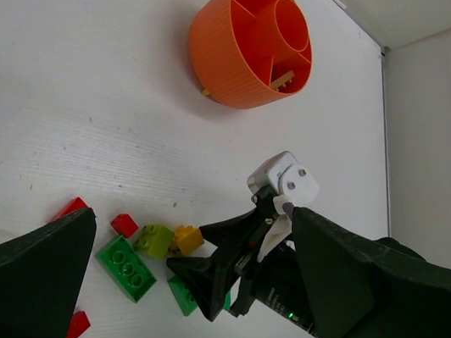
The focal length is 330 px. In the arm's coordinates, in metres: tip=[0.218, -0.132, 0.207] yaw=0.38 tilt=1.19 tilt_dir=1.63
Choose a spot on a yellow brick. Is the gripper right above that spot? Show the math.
Yellow brick: pixel (187, 237)
Going straight down, the gripper lands at: (60, 228)
Error right in the image: about 0.123 m
Error up in the image: about -0.008 m
Image right, in the arm's axes = (cos(yaw), sin(yaw)) = (cos(0.38), sin(0.38)) = (0.929, 0.371)
Image up, in the arm's axes = (-sin(yaw), cos(yaw)) = (-0.371, 0.929)
Move = error right * image right + error up * image up = 0.123 * (0.929, 0.371) + (-0.008) * (-0.371, 0.929) = (0.117, 0.038) m
Goal = tip + move = (0.218, -0.132) + (0.117, 0.038) = (0.335, -0.094) m
Distance to move = sqrt(0.117^2 + 0.038^2) = 0.123 m
Lined up (within 0.02 m)? 0.123 >= 0.02, so no
